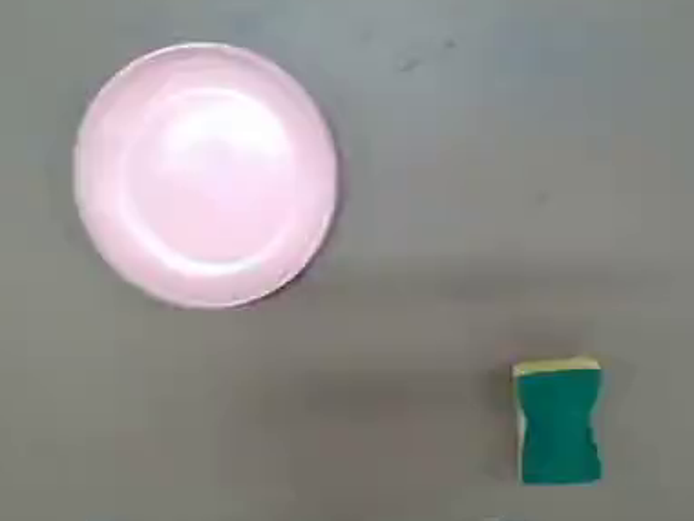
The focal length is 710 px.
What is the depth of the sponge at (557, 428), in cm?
59.2
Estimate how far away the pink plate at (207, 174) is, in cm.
54.7
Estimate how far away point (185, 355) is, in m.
0.599
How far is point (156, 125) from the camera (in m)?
0.550
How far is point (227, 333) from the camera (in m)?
0.594
